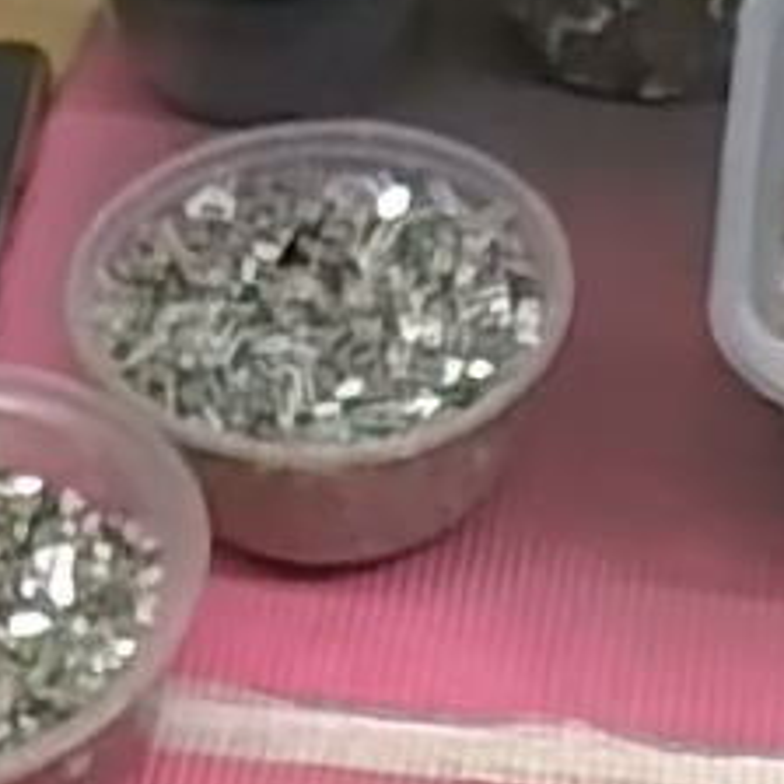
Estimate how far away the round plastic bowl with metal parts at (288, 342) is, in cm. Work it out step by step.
Edges: (62, 317), (573, 317)
Actual size ~ 12.4 cm
Size in pixels = 573 - 62 = 511 px
Focal length ~ 2140 px
Distance = focal length * actual size / size in pixels = 2140 * 12.4 / 511 = 51.9 cm
